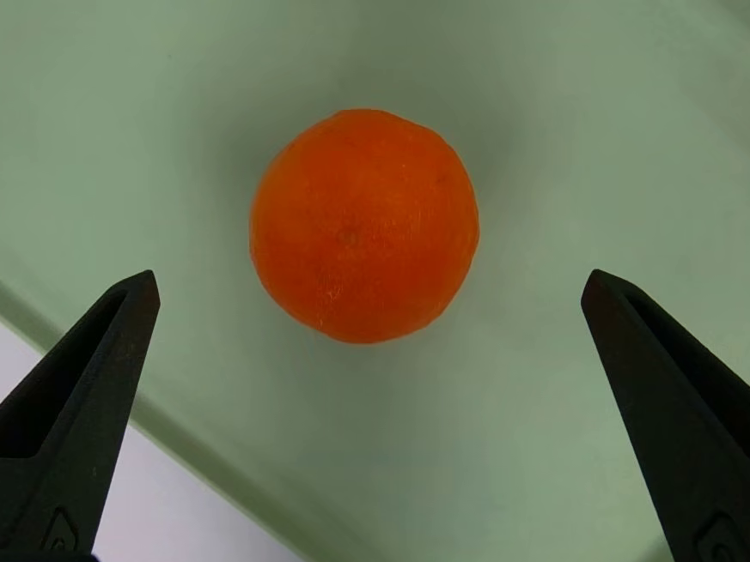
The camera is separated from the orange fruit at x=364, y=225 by 0.153 meters.
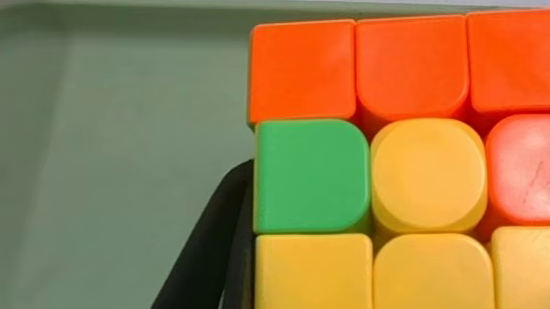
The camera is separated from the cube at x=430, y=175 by 0.108 meters.
